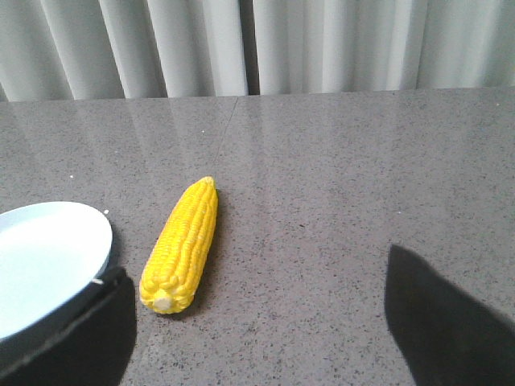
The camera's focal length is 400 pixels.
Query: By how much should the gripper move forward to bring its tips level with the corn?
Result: Approx. 178 millimetres.
